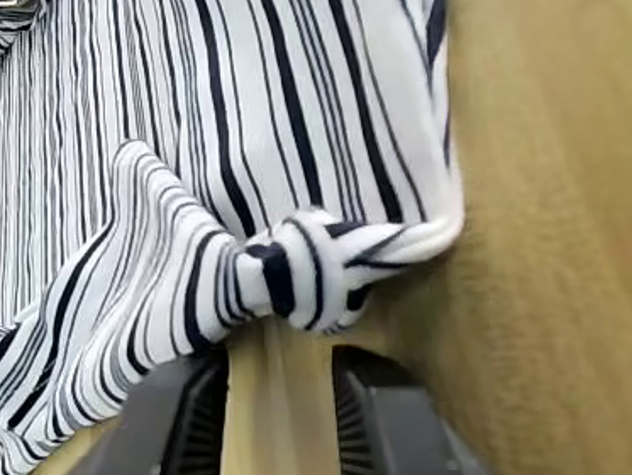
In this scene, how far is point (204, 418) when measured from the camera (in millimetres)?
73

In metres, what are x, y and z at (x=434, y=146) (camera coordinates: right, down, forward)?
(0.021, -0.016, 0.098)

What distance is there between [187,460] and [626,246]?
0.07 meters

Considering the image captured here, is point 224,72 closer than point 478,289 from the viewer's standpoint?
No

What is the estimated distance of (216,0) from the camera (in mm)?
150

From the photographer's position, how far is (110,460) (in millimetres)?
59

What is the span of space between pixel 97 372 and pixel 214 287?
0.06 metres

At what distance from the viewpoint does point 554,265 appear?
0.09m

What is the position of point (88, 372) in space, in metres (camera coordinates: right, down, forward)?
(-0.061, 0.036, 0.130)

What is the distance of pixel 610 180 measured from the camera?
0.09m

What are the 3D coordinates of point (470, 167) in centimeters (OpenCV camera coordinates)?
(2.8, -1.2, 9.8)

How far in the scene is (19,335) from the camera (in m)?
0.18

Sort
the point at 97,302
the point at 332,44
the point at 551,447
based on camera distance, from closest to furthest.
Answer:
the point at 551,447 → the point at 332,44 → the point at 97,302

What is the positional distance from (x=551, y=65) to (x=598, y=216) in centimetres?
2.9

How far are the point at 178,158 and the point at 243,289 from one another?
79 mm

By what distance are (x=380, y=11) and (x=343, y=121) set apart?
2.8 centimetres

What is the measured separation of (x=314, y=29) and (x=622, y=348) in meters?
0.09

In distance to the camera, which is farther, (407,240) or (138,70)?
(138,70)

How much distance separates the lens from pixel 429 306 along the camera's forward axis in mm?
93

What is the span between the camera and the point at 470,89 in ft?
0.34

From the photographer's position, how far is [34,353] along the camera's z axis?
0.568 ft

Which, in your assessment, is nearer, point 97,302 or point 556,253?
point 556,253

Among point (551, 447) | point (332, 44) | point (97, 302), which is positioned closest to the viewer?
point (551, 447)
